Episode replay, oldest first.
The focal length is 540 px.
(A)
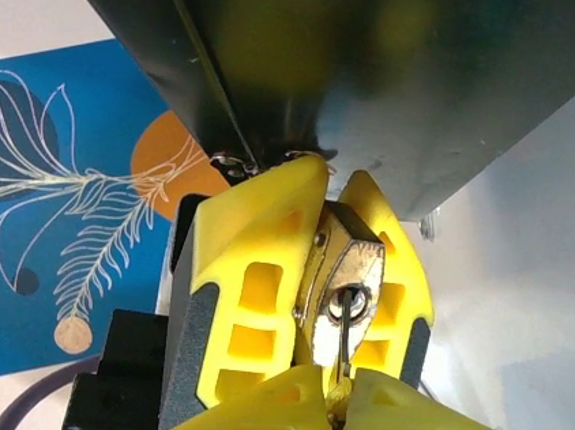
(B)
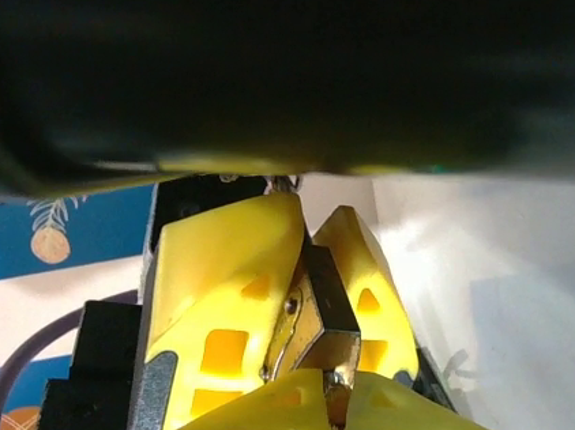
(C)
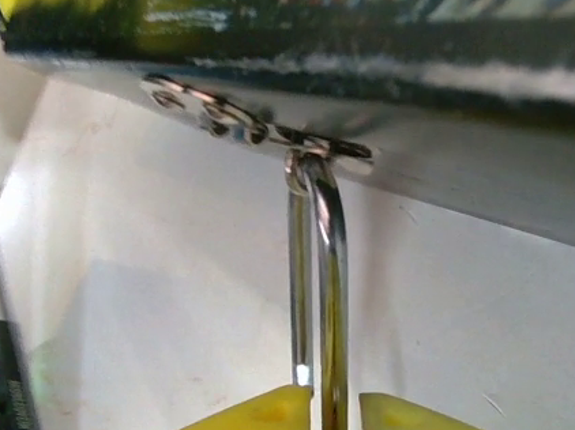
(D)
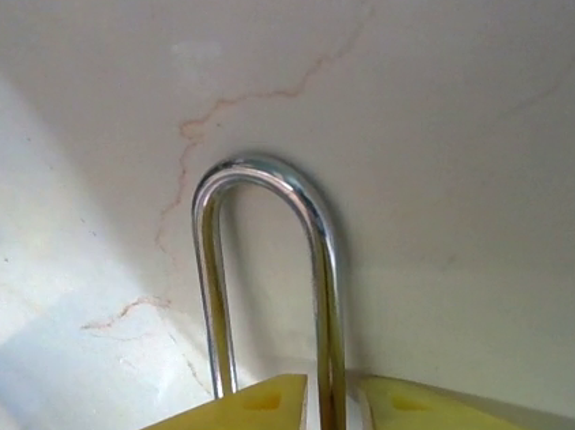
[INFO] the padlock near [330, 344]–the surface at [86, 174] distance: 5.6 centimeters
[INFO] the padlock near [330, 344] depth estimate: 8.3 centimeters
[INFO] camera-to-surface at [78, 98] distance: 9.2 centimeters
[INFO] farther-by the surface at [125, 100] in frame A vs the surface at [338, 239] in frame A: 62.3 centimeters
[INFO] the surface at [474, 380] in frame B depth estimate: 33.5 centimeters
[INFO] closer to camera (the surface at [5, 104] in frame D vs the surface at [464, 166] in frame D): The surface at [464, 166] in frame D
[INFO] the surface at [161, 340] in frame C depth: 21.7 centimeters
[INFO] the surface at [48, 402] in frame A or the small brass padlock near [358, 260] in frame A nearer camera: The small brass padlock near [358, 260] in frame A
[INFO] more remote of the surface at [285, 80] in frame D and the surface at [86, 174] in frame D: The surface at [86, 174] in frame D
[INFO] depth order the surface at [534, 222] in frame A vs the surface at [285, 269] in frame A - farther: The surface at [534, 222] in frame A
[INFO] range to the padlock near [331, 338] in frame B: 9.2 centimeters
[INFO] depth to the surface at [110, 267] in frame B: 74.7 centimeters
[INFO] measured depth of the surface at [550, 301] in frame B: 20.0 centimeters
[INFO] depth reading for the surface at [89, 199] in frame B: 72.7 centimeters
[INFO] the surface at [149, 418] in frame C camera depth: 21.0 centimeters
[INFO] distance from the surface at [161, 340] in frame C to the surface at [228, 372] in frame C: 4.9 centimeters
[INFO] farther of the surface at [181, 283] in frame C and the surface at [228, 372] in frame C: The surface at [181, 283] in frame C
